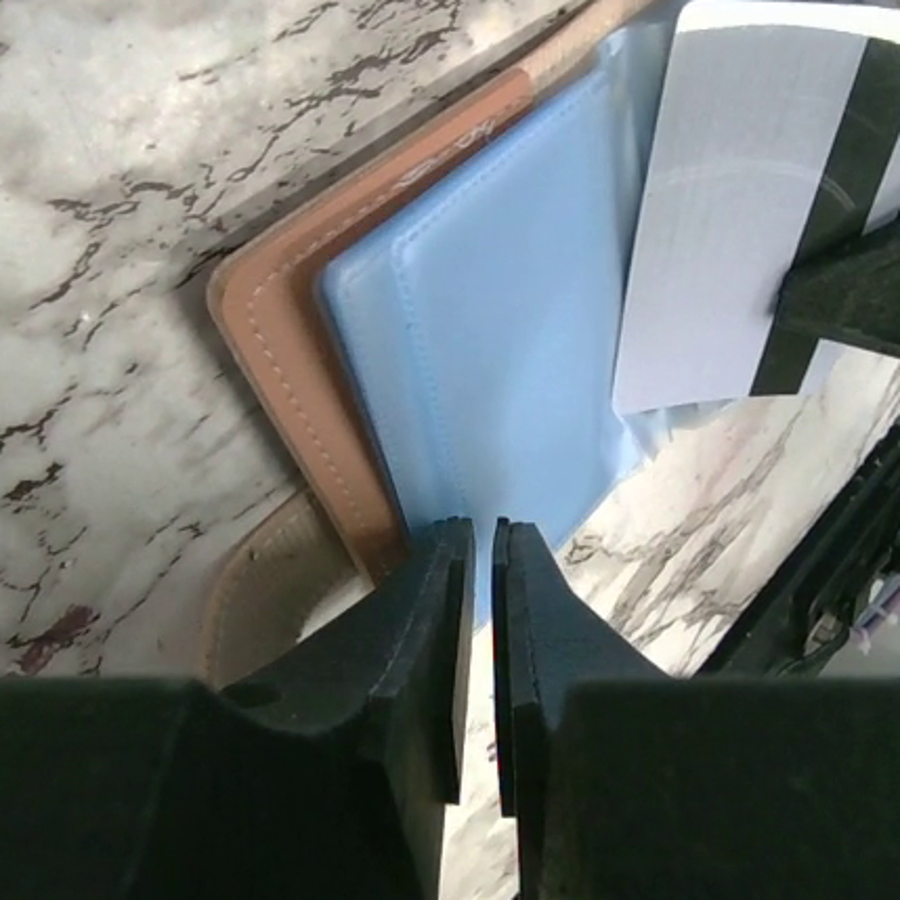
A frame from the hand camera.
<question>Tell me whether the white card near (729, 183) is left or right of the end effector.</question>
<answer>Right</answer>
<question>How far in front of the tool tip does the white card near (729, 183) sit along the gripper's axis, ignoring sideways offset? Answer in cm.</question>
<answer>5.4cm</answer>
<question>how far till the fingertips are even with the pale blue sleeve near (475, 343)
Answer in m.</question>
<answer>0.015m</answer>
